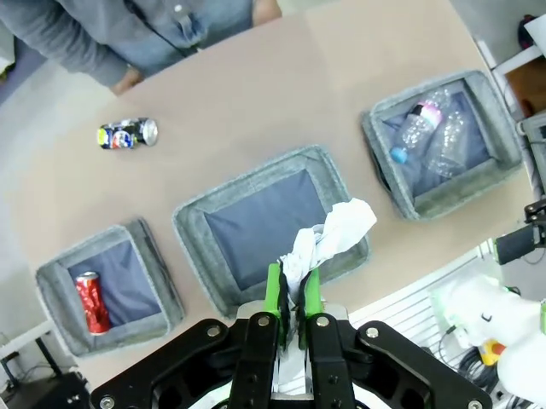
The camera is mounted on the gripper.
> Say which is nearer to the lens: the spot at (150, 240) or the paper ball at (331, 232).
the paper ball at (331, 232)
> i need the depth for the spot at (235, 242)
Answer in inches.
22.4in
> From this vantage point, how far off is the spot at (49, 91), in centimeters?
142.2cm
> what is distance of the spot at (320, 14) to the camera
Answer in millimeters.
544mm
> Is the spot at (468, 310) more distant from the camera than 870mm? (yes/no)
no
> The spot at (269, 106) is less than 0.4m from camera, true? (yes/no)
no
